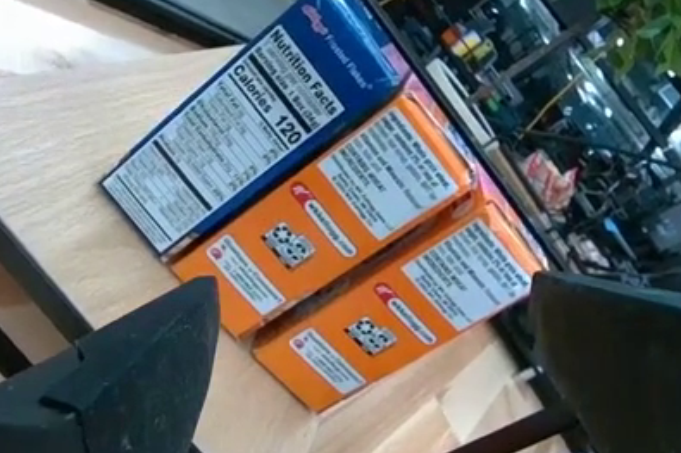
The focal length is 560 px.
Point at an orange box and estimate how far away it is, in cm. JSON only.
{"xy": [392, 174], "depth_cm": 18.4}
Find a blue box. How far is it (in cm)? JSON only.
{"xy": [307, 80], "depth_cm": 17.8}
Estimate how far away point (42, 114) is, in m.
0.22
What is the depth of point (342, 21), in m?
0.17
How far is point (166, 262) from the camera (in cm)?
22.5
